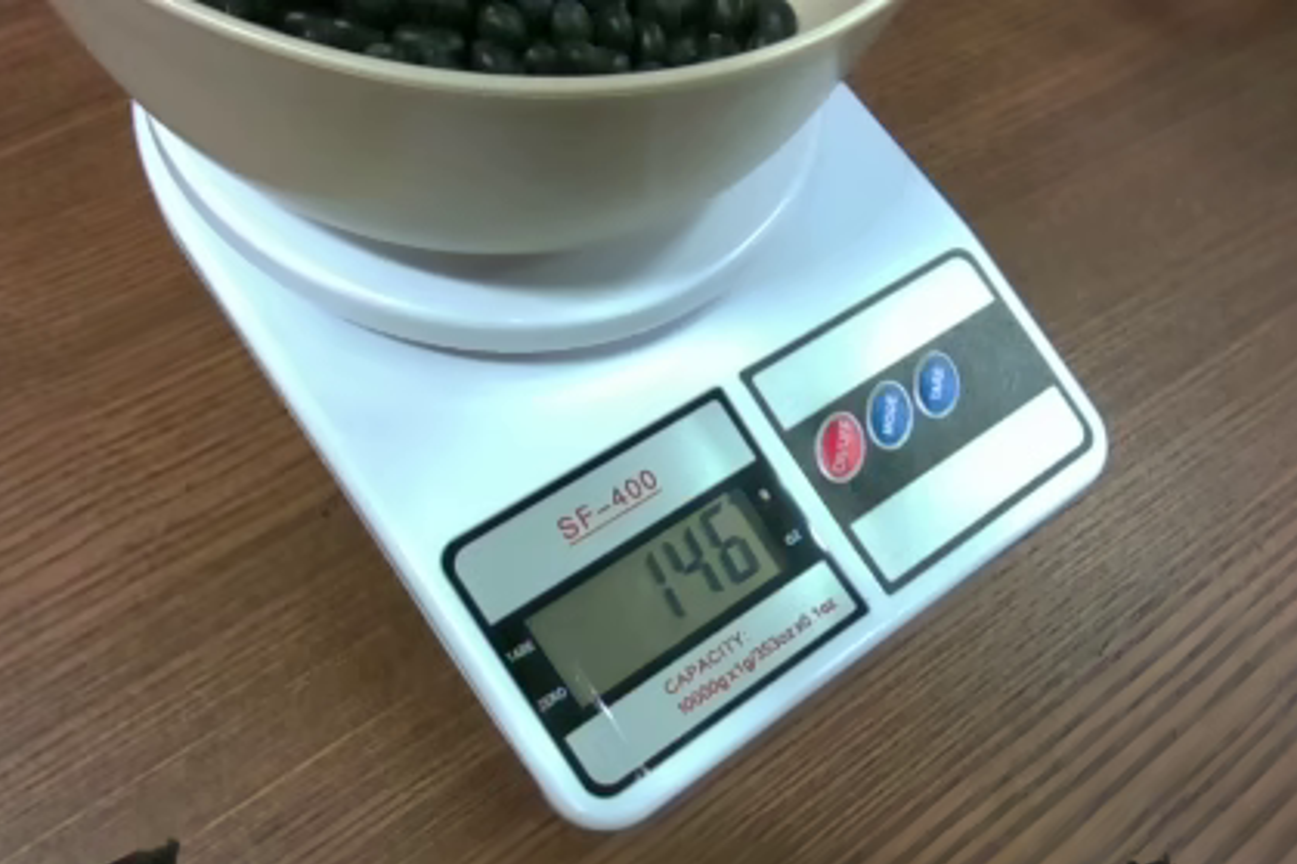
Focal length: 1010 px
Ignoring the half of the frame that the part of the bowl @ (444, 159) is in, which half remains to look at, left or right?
Right
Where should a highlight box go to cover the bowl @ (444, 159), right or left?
Left
